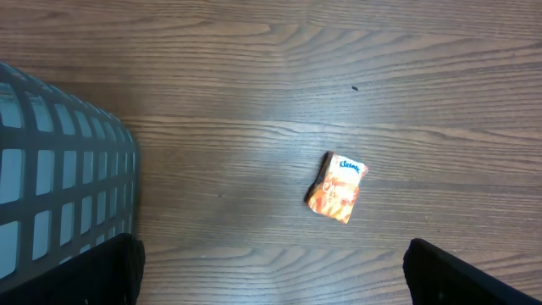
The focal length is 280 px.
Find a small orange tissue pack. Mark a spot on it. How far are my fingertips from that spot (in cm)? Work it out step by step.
Where the fingertips would meet: pixel (269, 250), depth ≈ 9.5 cm
Small orange tissue pack: pixel (334, 191), depth ≈ 32.4 cm
Forward = object depth - fingertip depth = 32.4 - 9.5 = 22.9 cm
Right of the fingertips ≈ 7.4 cm
Down from the fingertips ≈ 1.2 cm
Straight-line distance = √(forward² + right² + down²) = √(22.9² + 7.4² + 1.2²) = 24.1 cm
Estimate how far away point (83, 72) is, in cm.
34.0
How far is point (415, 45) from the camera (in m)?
0.36
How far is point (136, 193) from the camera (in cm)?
33.0
